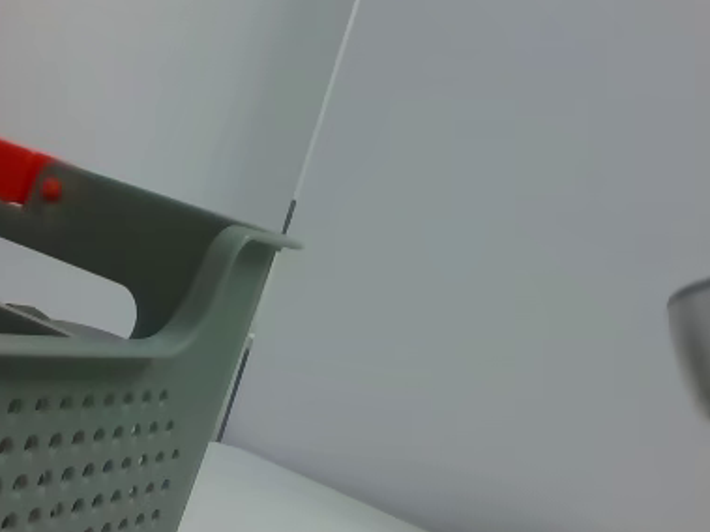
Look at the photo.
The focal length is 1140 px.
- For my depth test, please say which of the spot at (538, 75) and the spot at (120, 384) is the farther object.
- The spot at (538, 75).
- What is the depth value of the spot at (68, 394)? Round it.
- 28 cm.
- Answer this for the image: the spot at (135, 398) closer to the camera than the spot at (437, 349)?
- Yes.
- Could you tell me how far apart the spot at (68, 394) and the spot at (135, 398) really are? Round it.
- 3 cm.
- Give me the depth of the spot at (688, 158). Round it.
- 83 cm.
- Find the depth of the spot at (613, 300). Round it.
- 84 cm.
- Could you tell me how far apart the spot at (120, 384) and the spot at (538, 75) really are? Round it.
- 62 cm.
